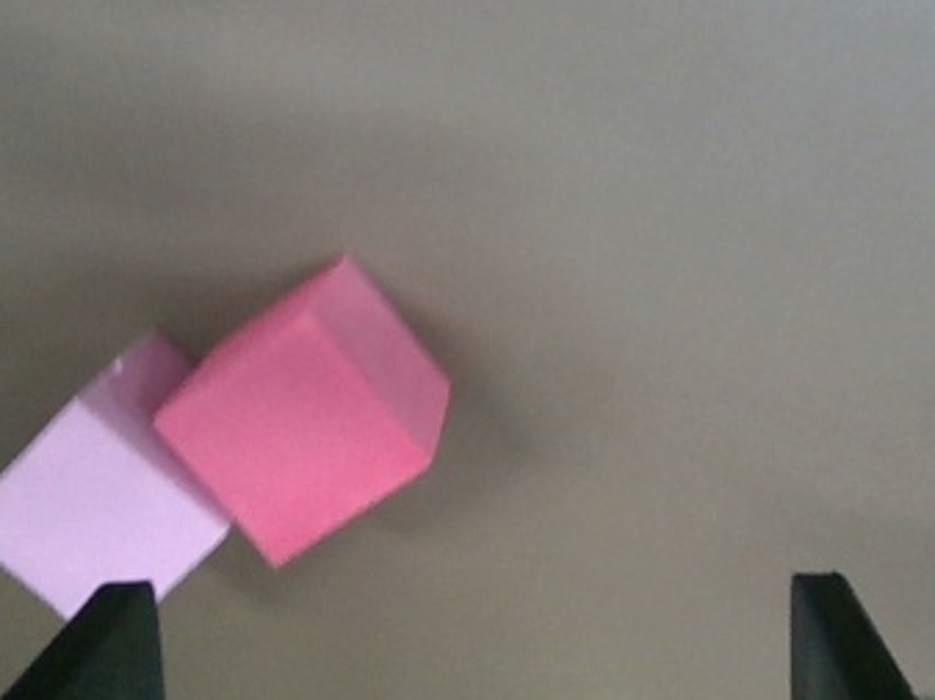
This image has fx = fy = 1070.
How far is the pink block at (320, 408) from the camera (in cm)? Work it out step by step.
Actual size ~ 7.8 cm
Endpoints: (213, 492), (411, 338)
Size in pixels = sqrt((411 - 213)**2 + (492 - 338)**2) = 251 px
Depth = focal length * actual size / size in pixels = 1070 * 7.8 / 251 = 33.3 cm
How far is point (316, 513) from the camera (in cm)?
32.0
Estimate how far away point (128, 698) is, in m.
0.138
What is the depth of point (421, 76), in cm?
34.9
